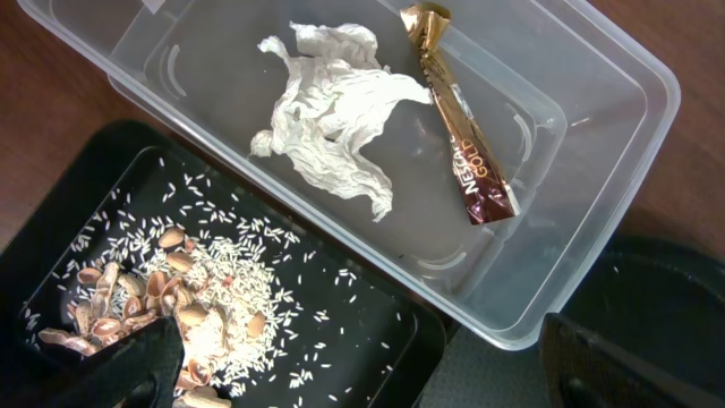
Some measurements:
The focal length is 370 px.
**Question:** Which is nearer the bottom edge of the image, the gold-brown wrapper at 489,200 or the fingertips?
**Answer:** The fingertips.

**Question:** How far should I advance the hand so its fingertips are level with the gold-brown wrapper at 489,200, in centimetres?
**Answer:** 17.4 cm.

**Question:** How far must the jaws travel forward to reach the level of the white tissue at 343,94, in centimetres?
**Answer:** 17.9 cm.

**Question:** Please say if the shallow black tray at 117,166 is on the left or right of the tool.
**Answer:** Left.

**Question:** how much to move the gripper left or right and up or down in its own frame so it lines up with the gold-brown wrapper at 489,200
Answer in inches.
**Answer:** Right by 3.7 in and down by 1.7 in.

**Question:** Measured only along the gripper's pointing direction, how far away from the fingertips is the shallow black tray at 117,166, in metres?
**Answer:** 0.179 m.

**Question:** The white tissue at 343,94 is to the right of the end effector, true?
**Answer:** No.

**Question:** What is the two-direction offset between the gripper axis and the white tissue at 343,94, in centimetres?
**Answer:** Left by 1.3 cm and up by 3.1 cm.

